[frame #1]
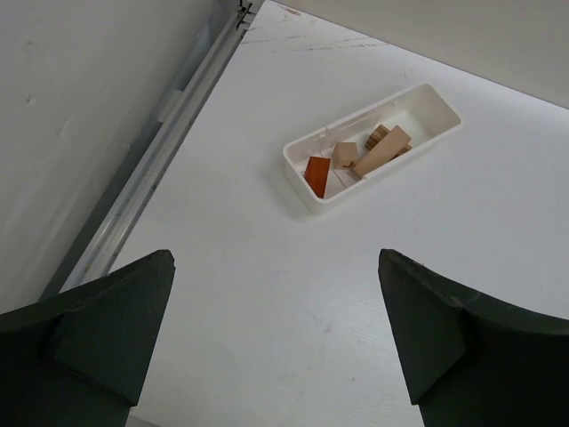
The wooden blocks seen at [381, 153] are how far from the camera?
approx. 50.6 cm

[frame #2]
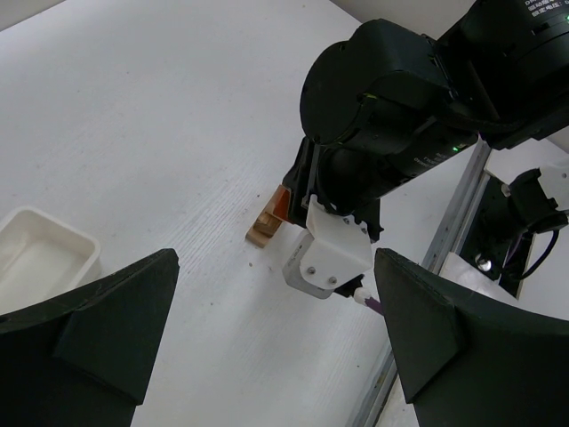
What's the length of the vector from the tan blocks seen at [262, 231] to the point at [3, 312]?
approx. 29.6 cm

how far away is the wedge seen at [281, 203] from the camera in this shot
approx. 39.5 cm

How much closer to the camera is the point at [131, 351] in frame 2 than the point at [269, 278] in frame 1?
34.9 cm

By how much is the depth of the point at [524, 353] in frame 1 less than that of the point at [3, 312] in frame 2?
30.9 cm

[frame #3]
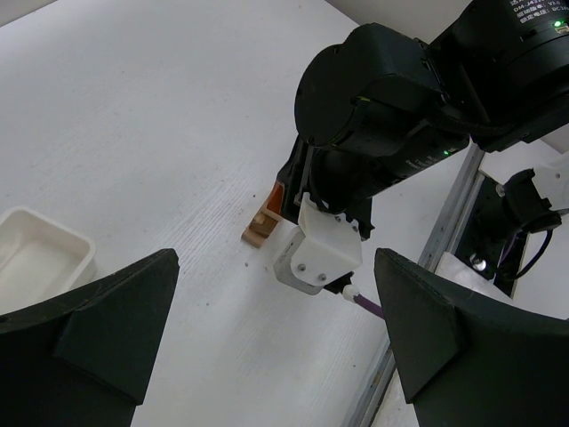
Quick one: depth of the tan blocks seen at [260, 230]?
approx. 45.4 cm

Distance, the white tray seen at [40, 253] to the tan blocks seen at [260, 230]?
approx. 25.6 cm

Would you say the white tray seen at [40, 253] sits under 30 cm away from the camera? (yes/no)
no

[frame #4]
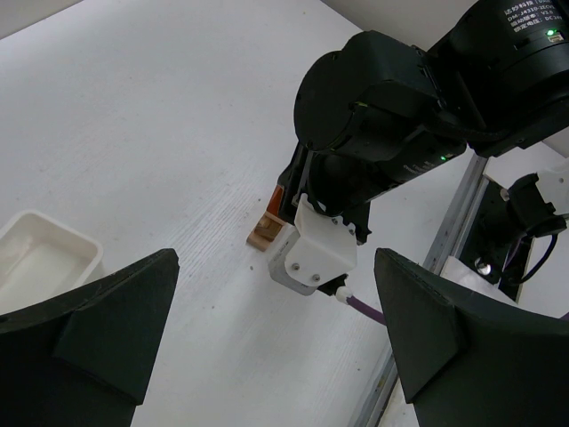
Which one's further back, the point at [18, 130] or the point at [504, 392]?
the point at [18, 130]

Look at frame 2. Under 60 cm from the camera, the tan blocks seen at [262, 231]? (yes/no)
yes

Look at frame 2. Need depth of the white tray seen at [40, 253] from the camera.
approx. 39.6 cm

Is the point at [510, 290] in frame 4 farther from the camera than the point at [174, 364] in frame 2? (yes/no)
yes

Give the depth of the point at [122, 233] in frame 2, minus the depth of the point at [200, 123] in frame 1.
-10.0 cm

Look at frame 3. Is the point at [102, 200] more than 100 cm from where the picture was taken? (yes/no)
no

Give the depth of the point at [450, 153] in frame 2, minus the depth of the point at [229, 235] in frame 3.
-23.5 cm

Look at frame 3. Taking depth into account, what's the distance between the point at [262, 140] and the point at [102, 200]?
approx. 24.3 cm

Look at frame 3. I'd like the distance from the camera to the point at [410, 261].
approx. 12.1 cm

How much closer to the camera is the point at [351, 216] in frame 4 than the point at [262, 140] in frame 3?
23.7 cm

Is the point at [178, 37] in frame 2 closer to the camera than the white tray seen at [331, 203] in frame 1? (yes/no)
no

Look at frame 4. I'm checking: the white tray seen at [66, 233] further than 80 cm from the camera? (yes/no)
no

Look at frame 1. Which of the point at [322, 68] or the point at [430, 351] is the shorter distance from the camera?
the point at [430, 351]

